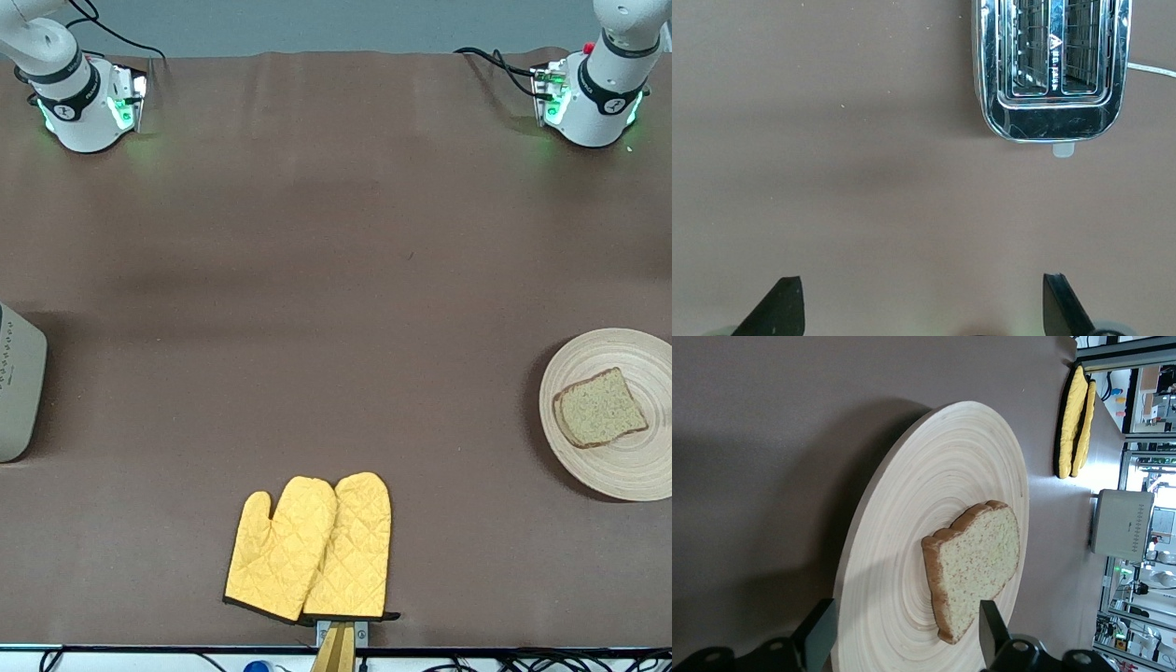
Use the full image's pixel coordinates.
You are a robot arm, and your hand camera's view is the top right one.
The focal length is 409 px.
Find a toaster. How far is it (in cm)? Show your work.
Position in the image: (1053, 17)
Edges: (973, 27), (1131, 21)
Apparent size = √((1131 - 973)² + (27 - 21)²) = 158 px
Actual size ≈ 15.9 cm
Depth = focal length × actual size / apparent size = 409 × 15.9 / 158 = 41.2 cm
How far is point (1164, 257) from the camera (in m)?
0.665
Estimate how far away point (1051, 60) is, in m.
0.416
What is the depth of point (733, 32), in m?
0.585
